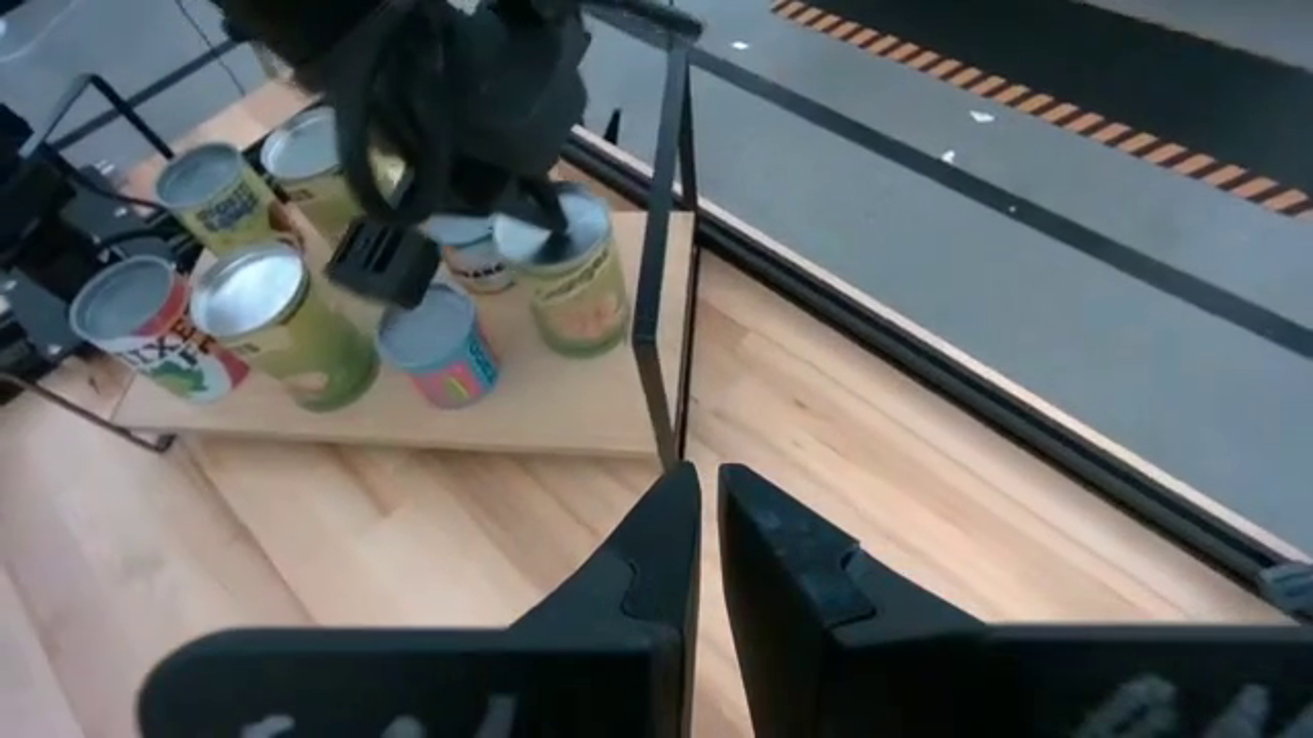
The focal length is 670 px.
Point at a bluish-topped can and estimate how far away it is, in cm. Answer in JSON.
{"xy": [435, 347], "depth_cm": 40.8}
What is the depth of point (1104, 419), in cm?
131.7
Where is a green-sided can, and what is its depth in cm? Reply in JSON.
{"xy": [571, 273], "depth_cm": 38.0}
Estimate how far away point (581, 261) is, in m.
0.377
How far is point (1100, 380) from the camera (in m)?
1.358
